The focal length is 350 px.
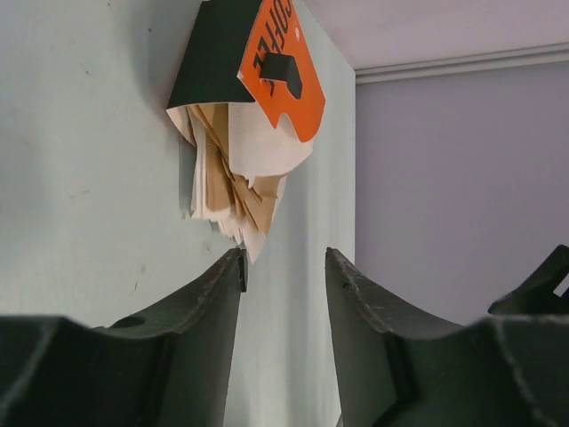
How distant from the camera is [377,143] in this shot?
0.810 meters

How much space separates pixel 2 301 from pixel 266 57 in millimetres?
176

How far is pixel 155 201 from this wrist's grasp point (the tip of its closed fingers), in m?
0.103

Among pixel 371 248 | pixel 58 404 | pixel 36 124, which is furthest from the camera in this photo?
pixel 371 248

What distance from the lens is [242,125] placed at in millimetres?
225

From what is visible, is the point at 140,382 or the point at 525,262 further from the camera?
the point at 525,262

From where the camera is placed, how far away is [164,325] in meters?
0.072

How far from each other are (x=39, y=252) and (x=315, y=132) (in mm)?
215

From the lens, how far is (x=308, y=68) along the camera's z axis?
285 millimetres

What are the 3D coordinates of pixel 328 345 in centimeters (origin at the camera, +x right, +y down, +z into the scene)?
(7.1, 22.4, 60.0)

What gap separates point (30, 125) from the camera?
14.3 centimetres

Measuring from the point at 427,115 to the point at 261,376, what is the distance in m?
0.656

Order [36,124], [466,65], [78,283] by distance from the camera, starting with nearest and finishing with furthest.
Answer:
[36,124]
[78,283]
[466,65]

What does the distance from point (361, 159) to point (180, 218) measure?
25.90 inches

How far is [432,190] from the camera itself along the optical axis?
777 mm

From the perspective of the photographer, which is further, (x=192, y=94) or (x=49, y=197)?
(x=192, y=94)

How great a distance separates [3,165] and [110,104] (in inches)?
2.42

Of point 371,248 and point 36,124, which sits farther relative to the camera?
point 371,248

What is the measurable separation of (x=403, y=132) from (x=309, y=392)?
0.576 metres

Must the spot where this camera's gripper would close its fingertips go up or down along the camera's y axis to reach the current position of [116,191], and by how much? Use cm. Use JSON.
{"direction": "up", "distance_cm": 3.1}

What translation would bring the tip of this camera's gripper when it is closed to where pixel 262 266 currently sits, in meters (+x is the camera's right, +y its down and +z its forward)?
(-0.023, 0.033, 0.202)

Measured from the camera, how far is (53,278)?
15.4 cm

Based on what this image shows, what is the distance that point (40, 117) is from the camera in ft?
0.481

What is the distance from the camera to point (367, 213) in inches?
32.84

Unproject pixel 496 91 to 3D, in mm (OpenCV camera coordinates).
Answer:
(432, -258, 712)

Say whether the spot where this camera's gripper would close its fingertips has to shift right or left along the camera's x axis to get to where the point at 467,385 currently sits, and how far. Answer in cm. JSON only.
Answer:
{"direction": "right", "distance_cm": 2.3}

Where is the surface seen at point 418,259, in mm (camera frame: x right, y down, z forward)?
(303, 100, 803)
